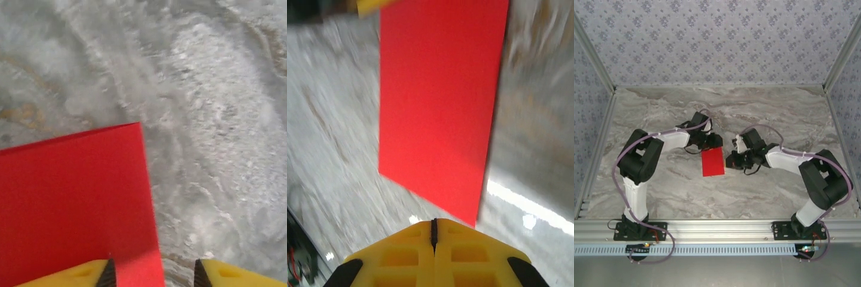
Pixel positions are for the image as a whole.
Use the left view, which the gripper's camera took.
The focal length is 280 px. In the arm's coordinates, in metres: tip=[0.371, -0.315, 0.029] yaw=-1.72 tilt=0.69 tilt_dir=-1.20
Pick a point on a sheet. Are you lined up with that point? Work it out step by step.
Sheet: at (27, 205)
Spot straight below the gripper: (140, 264)
Offset right in the image ≈ -0.037 m
Offset up in the image ≈ 0.028 m
Image right, in the arm's axes = (cos(yaw), sin(yaw)) = (cos(-1.72), sin(-1.72)) = (-0.149, -0.989)
Image up, in the arm's axes = (-sin(yaw), cos(yaw)) = (0.989, -0.149)
Move = offset right × image right + offset up × image up = -0.037 × (-0.149, -0.989) + 0.028 × (0.989, -0.149) = (0.033, 0.032) m
Target = tip + move = (0.371, -0.315) + (0.033, 0.032) = (0.404, -0.283) m
Distance to move = √(0.033² + 0.032²) = 0.046 m
Lined up (within 0.02 m)? 0.046 ≥ 0.02, so no
